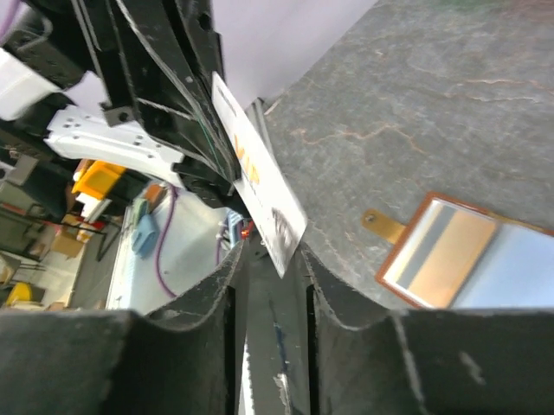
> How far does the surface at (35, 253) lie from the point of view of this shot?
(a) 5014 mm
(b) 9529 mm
a
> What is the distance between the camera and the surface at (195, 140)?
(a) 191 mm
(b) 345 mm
a
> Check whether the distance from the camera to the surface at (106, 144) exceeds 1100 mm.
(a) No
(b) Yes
a
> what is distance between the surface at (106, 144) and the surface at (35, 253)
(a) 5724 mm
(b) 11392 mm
a
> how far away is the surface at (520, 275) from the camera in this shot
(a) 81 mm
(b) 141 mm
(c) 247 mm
c
